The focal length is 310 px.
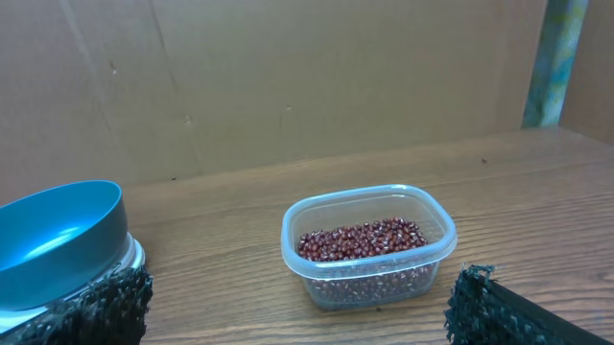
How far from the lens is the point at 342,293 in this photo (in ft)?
0.917

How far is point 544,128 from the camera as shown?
0.621 metres

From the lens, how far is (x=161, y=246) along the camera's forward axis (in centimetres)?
43.2

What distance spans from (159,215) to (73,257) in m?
0.223

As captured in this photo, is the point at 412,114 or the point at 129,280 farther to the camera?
the point at 412,114

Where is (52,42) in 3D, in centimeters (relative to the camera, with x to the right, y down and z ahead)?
(-41.9, -21.4, 51.3)

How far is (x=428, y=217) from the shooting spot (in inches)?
12.67

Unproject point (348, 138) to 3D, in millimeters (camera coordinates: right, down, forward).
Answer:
(89, -65, 623)

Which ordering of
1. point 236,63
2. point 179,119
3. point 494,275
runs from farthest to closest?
point 179,119, point 236,63, point 494,275

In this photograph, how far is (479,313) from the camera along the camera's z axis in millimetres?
82

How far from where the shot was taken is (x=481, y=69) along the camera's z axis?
579 millimetres

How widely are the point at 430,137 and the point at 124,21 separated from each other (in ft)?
1.946

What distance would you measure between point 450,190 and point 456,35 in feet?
0.938

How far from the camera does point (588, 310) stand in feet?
0.882

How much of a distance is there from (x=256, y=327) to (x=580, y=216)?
1.322 ft

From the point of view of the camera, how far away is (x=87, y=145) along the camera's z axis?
0.594m

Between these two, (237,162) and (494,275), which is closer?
(494,275)

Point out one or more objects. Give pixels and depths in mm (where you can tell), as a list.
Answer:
- clear tub [369,287]
- brown cardboard wall [287,78]: 563 mm
- bowl [58,239]
- scale [136,254]: 380 mm
